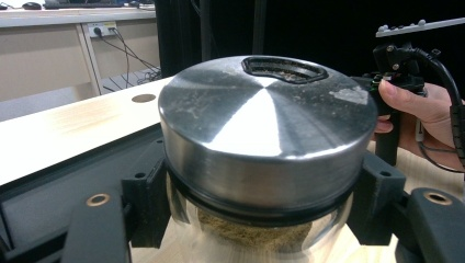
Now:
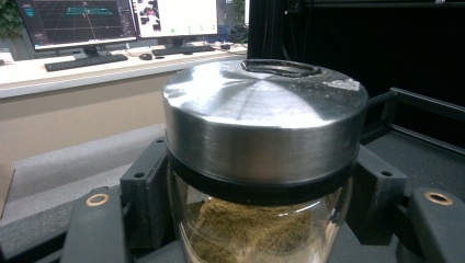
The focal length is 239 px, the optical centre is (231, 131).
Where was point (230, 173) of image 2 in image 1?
on the gripper
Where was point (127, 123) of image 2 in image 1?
[20, 86]
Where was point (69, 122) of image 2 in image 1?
out of view
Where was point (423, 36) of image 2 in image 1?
out of view
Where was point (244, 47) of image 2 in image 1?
[153, 4]
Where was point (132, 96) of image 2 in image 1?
[19, 53]
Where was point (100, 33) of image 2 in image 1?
out of view
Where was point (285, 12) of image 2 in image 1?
out of view
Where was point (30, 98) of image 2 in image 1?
out of view
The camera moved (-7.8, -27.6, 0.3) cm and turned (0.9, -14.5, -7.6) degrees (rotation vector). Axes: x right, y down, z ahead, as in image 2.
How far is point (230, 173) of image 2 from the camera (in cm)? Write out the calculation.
Match in image 1: it moves with the camera, so can't triangulate
Estimated depth: about 5.8 cm
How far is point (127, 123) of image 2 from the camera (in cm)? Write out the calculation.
Match in image 1: (20, 86)
Lens distortion: small
With the camera's turn undone = (20, 86) rotated by (-0.9, 14.5, 7.6) degrees = (116, 77)
Disparity in y = 77 - 123 = -46 px
Pixels from centre = 77 - 131 = -54 px
Depth = (focal length * move down - pixels from centre * move ahead) / disparity = (239 * (-27.6) - (-54) * 0.3) / (-46) = (-6596.4 - (-16.2)) / (-46) = -6580.2 / (-46) = 143.0 cm
